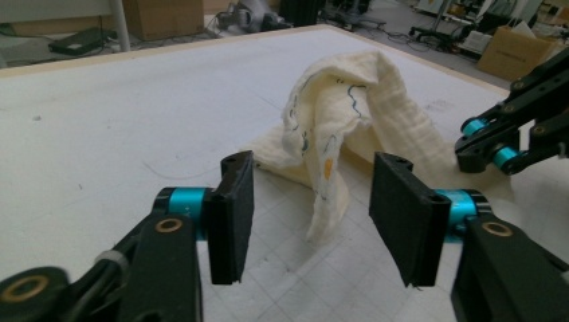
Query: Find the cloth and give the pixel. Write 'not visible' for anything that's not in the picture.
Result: 356,114
